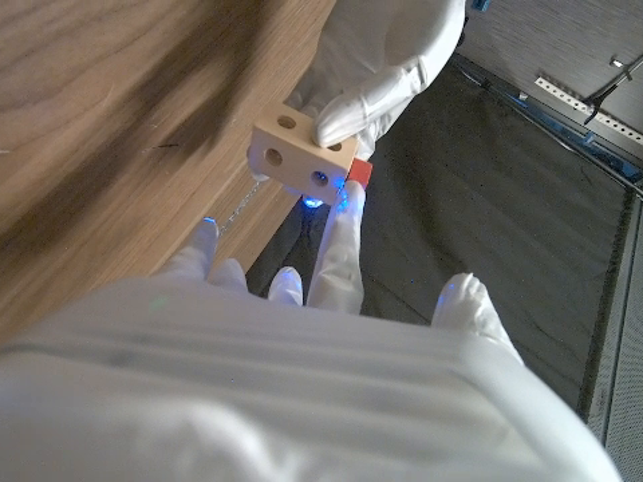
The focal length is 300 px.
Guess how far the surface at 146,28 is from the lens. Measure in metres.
0.173

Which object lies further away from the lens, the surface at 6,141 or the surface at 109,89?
surface at 109,89

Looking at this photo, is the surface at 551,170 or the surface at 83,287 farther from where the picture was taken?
surface at 551,170

